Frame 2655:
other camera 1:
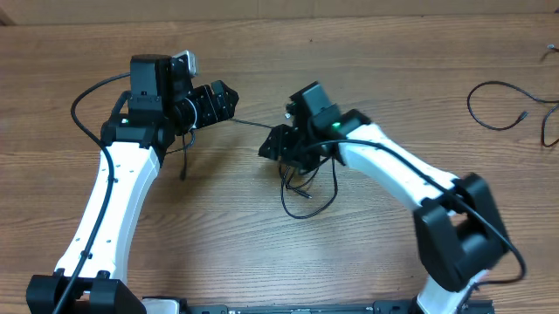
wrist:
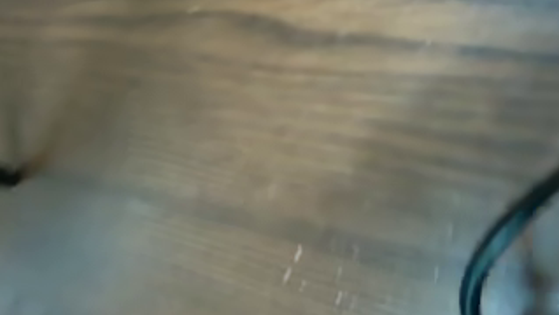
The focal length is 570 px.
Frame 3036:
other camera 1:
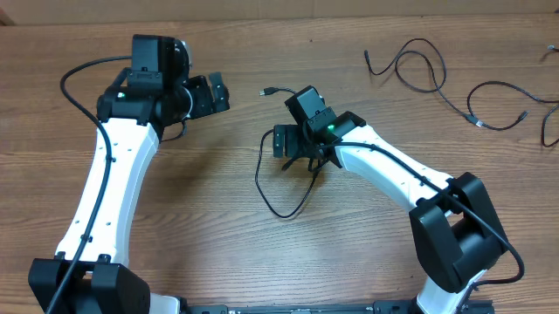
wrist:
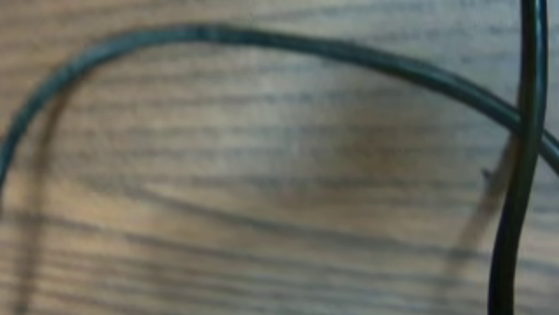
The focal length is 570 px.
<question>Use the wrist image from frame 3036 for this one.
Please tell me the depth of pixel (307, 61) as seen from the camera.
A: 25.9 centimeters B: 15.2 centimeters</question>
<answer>B</answer>
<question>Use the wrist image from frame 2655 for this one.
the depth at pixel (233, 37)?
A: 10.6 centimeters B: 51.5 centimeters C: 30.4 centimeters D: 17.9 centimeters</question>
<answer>D</answer>
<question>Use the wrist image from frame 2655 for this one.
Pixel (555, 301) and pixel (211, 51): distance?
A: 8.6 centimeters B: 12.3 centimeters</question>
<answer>B</answer>
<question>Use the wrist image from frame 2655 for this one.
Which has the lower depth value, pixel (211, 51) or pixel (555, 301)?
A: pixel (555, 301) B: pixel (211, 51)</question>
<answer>A</answer>
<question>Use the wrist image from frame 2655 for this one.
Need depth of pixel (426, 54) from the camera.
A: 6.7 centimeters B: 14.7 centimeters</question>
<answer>B</answer>
